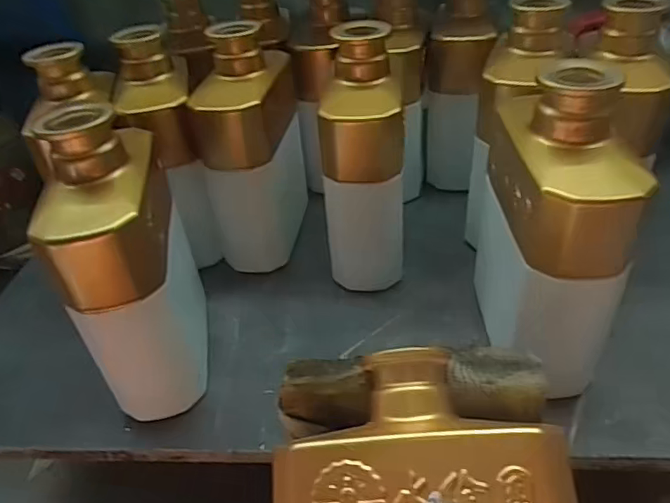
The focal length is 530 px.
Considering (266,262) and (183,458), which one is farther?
(266,262)

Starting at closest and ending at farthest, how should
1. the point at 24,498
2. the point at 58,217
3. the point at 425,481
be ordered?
the point at 425,481 → the point at 58,217 → the point at 24,498

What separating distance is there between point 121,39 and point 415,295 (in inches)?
10.36

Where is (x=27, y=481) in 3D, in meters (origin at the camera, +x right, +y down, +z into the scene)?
(-0.242, 0.181, 0.421)

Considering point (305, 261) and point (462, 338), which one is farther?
point (305, 261)

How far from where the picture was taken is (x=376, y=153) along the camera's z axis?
0.320 meters

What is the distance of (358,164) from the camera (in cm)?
32.6

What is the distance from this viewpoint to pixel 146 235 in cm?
26.1

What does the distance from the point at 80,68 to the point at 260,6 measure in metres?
0.172

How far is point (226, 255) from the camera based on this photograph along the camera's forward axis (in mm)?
417

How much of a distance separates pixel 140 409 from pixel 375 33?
0.859 feet

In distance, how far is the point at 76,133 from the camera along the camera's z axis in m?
0.250

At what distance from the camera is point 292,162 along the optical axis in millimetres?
414

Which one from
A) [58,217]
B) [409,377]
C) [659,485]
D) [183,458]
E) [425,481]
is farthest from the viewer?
[659,485]

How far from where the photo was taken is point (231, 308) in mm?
376

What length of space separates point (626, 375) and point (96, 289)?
295 mm

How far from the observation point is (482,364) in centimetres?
23.1

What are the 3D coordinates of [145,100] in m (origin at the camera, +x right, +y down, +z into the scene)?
(-0.127, -0.101, 0.359)

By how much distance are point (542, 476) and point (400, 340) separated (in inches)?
6.52

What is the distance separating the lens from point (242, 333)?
1.184 feet

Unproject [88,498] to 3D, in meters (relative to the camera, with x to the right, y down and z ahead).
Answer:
(-0.218, 0.218, 0.472)

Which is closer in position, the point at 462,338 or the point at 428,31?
the point at 462,338

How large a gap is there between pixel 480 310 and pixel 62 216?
26.0 cm
